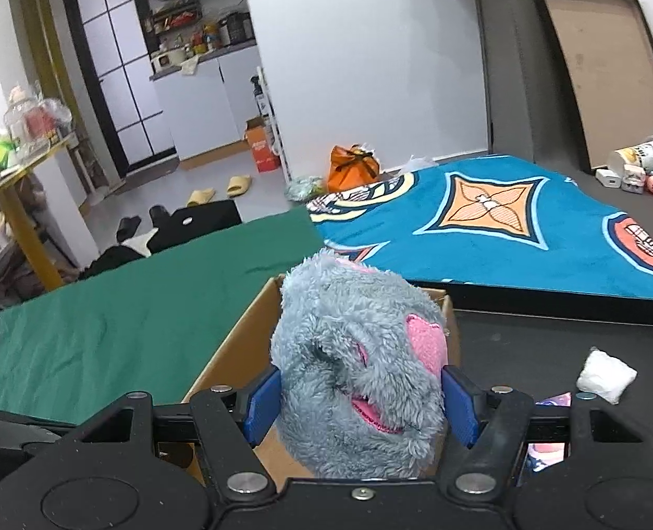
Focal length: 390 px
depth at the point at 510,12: 0.6 m
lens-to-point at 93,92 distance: 2.6 m
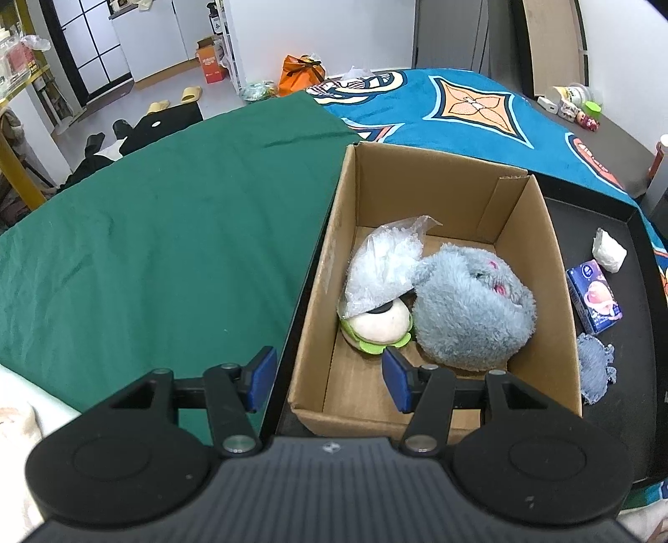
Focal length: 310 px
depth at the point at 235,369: 0.1 m
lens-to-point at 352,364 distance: 0.2 m
